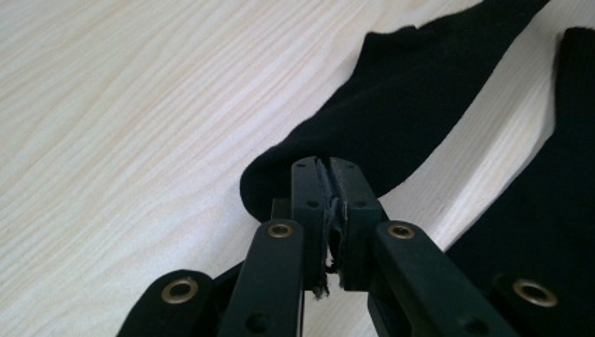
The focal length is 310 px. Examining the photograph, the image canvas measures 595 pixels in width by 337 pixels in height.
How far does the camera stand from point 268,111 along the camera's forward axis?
0.196m

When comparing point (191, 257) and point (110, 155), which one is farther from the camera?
point (110, 155)

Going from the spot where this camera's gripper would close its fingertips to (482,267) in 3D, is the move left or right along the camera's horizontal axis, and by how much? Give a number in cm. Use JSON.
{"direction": "right", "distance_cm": 8.4}

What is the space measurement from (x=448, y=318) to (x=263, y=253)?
36 mm

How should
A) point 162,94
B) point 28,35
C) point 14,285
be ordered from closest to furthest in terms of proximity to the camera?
1. point 14,285
2. point 162,94
3. point 28,35

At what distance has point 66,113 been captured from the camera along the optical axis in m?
0.197

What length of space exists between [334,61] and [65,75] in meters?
0.187

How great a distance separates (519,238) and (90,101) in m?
0.271

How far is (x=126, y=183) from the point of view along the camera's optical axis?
0.581ft

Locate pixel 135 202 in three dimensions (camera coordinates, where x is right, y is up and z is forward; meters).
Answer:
(-0.092, -0.019, 0.172)

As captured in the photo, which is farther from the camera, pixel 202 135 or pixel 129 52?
pixel 129 52

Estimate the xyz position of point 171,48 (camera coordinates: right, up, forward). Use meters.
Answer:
(-0.091, 0.087, 0.218)

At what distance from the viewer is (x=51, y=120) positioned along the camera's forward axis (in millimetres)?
195

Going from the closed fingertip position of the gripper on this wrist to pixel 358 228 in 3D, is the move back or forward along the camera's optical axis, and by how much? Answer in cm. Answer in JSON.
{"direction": "back", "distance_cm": 3.4}

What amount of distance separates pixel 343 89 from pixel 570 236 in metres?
0.149

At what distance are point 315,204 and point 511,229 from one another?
0.444 ft

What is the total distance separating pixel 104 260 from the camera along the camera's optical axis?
16.0 centimetres

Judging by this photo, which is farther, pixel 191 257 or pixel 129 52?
pixel 129 52

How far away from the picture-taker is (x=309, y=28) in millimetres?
225

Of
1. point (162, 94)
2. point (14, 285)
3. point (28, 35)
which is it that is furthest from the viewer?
point (28, 35)

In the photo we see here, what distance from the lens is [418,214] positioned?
0.168m

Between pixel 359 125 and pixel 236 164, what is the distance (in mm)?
75

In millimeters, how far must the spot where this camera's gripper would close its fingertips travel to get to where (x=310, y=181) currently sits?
19

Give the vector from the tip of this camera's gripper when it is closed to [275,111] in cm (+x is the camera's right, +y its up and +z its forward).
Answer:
(-2.4, 4.4, 8.2)

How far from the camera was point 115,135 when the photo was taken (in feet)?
0.623

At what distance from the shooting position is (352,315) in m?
0.148

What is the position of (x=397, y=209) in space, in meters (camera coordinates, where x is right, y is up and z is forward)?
(0.056, -0.023, 0.169)
